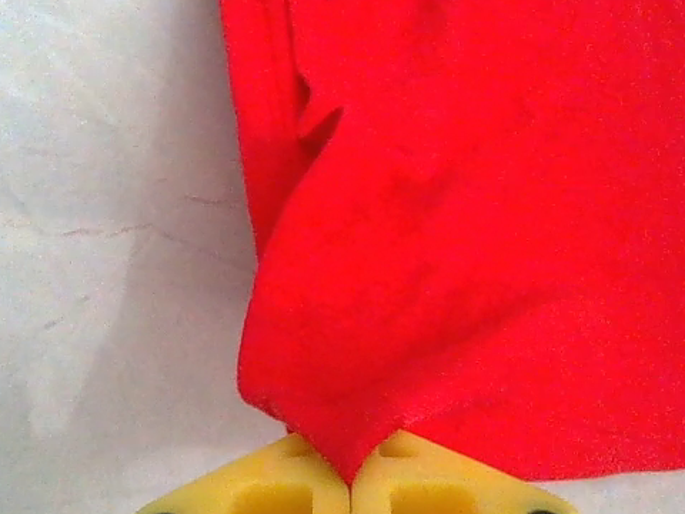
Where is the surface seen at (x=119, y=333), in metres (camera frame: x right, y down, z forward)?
(-0.071, 0.024, 0.180)

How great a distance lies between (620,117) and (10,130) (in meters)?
0.342

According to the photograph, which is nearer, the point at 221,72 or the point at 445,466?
the point at 445,466

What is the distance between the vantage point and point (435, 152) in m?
0.255

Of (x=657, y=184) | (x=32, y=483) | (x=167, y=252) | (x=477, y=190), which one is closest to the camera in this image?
(x=32, y=483)

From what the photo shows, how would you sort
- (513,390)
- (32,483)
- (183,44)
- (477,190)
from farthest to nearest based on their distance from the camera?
1. (477,190)
2. (513,390)
3. (183,44)
4. (32,483)

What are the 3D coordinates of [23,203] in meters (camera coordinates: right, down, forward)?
(-0.099, -0.017, 0.174)

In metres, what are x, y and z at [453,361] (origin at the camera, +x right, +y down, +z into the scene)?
(0.044, 0.041, 0.223)

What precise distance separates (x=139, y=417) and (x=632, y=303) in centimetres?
26.7

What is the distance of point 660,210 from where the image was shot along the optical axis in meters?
0.356

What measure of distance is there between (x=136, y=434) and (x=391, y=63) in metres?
0.185

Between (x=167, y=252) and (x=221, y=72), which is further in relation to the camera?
(x=221, y=72)

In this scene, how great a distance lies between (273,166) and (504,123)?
14.2 centimetres

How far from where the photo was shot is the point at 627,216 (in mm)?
334

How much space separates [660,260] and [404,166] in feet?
0.657

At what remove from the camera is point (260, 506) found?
73 mm

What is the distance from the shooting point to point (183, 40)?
0.712 feet

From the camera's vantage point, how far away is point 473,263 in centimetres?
25.1

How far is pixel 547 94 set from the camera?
0.320 metres

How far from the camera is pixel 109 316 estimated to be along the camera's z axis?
179 millimetres

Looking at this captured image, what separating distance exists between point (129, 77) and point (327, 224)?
0.090 m

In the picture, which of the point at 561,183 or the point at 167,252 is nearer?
the point at 167,252

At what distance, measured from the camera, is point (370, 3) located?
0.258m
